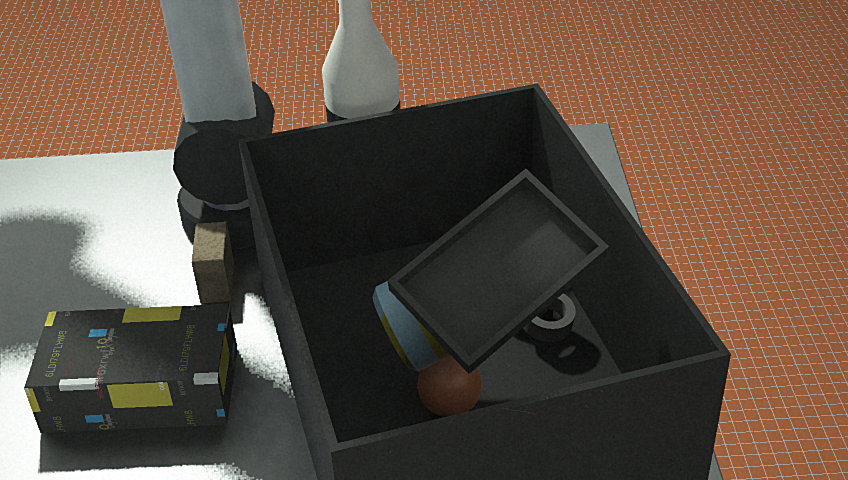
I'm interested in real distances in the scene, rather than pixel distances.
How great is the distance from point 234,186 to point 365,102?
0.553 ft

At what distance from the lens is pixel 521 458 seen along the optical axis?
845 mm

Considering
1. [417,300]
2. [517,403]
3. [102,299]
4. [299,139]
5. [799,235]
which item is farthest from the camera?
[799,235]

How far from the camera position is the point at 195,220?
1.21 metres

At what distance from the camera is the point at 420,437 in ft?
2.62

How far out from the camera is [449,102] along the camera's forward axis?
1.12 m

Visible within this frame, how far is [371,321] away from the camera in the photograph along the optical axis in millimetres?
1126

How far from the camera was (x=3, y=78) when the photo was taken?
3.25m

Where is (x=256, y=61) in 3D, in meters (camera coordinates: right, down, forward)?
(-0.476, -0.507, 3.267)

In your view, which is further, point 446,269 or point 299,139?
point 299,139

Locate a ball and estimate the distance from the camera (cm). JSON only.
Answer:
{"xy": [449, 387], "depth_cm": 98.9}

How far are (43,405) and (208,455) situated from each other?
15.2 centimetres

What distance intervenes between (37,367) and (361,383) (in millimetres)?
288

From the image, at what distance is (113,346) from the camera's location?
103.1cm

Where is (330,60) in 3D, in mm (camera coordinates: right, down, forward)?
(-91, -176, 1125)

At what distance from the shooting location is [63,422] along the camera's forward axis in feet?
3.36

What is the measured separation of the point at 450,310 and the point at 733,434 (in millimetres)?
1354

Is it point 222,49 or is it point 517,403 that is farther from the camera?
point 222,49
